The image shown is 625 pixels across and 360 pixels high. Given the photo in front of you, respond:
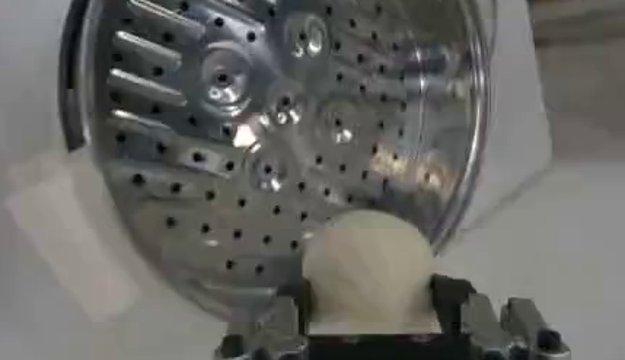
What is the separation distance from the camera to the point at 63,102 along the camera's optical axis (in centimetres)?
27.8

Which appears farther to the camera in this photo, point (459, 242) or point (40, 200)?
point (459, 242)

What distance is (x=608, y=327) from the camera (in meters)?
0.438

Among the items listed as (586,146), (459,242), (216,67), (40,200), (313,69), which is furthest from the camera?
(586,146)

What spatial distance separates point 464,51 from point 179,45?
0.217 meters

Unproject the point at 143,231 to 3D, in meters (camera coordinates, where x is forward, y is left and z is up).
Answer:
(0.315, 0.108, -0.033)

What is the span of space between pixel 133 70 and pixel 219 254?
13.7 centimetres

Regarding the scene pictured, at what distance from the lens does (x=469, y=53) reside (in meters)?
0.368

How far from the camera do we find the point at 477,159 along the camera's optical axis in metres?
0.365

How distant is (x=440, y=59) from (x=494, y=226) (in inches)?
14.48

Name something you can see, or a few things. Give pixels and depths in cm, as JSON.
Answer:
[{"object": "pale round baozi", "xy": [370, 270], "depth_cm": 19.4}]

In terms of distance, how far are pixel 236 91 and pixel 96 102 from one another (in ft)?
0.304

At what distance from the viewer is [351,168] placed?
15.55 inches

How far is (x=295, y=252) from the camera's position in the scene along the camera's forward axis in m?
0.377

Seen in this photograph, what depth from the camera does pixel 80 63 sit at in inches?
10.55

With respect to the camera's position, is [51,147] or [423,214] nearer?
[423,214]

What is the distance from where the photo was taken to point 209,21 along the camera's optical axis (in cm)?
31.9

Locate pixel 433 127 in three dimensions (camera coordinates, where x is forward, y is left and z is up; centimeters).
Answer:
(41.1, -10.7, 4.6)
